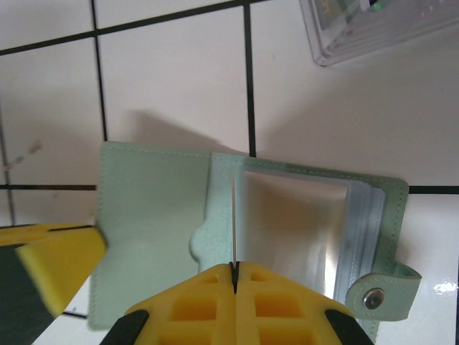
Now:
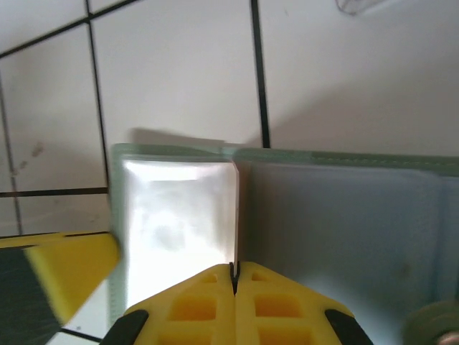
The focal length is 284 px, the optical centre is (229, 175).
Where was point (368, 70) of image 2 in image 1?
[332, 109]
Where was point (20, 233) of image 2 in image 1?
[12, 224]
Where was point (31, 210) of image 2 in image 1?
[26, 202]
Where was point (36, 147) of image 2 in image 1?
[34, 145]
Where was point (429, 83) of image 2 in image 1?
[374, 123]
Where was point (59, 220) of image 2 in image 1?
[57, 212]
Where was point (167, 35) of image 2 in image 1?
[171, 59]
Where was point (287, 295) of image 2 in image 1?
on the gripper
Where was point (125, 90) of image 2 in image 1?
[130, 102]
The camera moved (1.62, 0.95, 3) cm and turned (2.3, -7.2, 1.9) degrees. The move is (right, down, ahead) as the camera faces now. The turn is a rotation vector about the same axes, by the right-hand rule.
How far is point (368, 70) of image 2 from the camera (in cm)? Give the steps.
Match in image 1: (332, 109)
Lens distortion: small
With the camera's turn undone = (332, 109) rotated by (-2.3, 7.2, -1.9) degrees = (371, 113)
Shift in y = 113 - 70 = 43 px
Pixels from centre = 113 - 175 = -62 px
Depth = (focal length · move down - pixels from centre · move ahead) / shift = (284 · 0.95 - (-62) · 3) / 43 = (269.8 - (-186)) / 43 = 455.8 / 43 = 10.6 cm
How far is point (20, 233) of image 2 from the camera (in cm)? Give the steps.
Match in image 1: (12, 224)
Lens distortion: small
With the camera's turn undone = (12, 224) rotated by (-2.3, 7.2, -1.9) degrees = (64, 237)
Shift in x = 64 - 20 = 44 px
Pixels from centre = 64 - 229 = -165 px
Depth = (focal length · move right - pixels from centre · move ahead) / shift = (284 · 1.62 - (-165) · 3) / 44 = (460.08 - (-495)) / 44 = 955.08 / 44 = 21.7 cm
